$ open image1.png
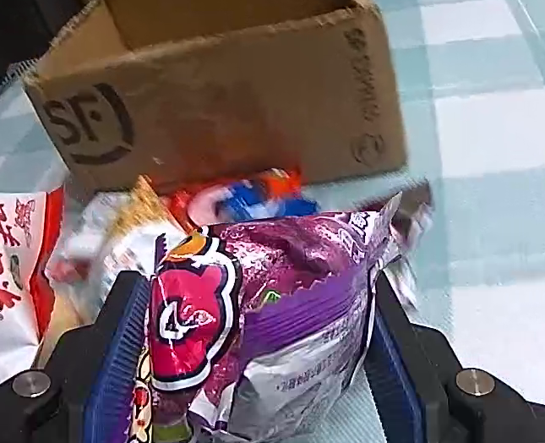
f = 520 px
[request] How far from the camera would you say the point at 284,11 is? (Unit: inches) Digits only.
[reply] 15.9
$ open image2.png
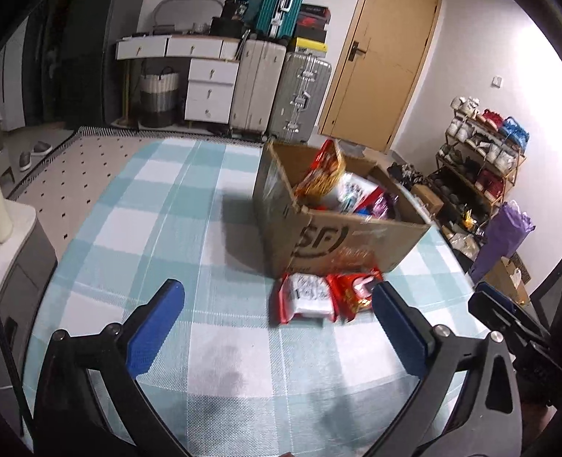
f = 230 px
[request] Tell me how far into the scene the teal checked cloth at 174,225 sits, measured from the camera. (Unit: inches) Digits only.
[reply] 13.2
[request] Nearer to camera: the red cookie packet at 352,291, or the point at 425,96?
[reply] red cookie packet at 352,291
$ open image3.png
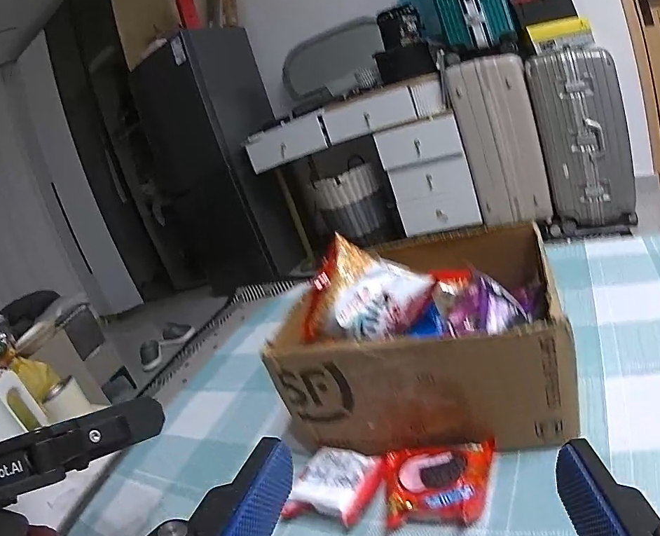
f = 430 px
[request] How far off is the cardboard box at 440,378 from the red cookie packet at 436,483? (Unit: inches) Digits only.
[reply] 2.8
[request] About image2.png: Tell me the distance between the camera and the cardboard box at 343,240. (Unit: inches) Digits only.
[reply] 10.7
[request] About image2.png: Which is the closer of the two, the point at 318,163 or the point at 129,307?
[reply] point at 129,307
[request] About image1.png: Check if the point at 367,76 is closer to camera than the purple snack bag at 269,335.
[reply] no
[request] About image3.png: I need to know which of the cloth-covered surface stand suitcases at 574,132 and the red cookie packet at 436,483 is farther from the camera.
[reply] cloth-covered surface stand suitcases
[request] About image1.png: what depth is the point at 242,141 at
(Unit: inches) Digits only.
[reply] 11.8
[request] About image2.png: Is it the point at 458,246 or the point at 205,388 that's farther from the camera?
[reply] point at 458,246
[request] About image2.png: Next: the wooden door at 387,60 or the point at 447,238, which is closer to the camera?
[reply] point at 447,238
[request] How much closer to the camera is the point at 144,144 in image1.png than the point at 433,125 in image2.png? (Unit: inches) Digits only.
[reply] 71.9
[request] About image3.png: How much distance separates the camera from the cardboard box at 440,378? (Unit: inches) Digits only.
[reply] 10.6
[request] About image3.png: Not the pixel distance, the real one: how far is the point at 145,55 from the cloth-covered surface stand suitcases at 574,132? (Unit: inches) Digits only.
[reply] 97.8
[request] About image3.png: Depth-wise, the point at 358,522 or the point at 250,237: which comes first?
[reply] point at 358,522
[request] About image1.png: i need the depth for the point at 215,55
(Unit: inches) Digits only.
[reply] 10.3
